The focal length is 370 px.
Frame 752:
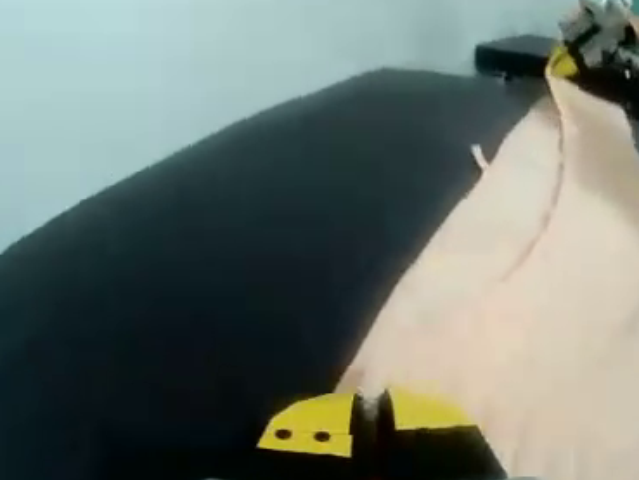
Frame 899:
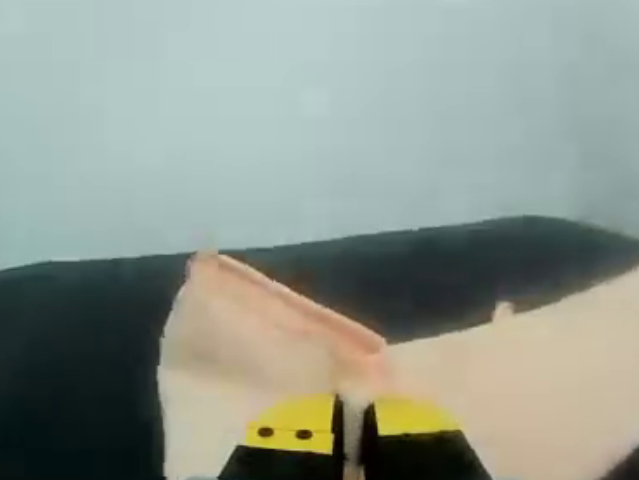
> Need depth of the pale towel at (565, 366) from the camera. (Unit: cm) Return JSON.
{"estimate_cm": 19.5}
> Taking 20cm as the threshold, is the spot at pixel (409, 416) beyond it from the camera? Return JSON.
{"estimate": false}
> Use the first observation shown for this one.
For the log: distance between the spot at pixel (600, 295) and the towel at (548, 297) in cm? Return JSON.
{"estimate_cm": 3.8}
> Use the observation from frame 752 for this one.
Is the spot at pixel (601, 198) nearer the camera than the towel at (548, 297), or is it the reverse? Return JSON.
{"estimate": "towel at (548, 297)"}
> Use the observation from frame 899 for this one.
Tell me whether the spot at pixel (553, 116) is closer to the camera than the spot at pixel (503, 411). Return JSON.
{"estimate": false}
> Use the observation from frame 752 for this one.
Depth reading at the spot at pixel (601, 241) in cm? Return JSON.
{"estimate_cm": 20.9}
